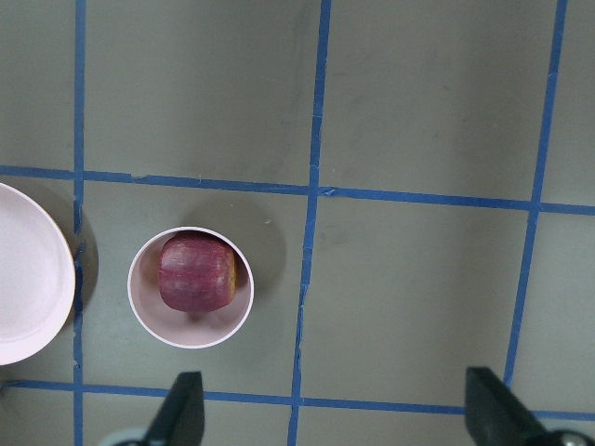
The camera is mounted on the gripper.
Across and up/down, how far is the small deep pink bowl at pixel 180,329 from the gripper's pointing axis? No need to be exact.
left 0.13 m, then down 0.08 m
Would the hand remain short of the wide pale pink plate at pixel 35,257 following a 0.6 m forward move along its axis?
no
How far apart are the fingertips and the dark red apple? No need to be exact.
around 0.26 m
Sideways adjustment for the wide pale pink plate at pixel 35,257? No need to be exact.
left 0.29 m
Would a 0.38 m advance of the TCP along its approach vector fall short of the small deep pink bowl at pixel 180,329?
no
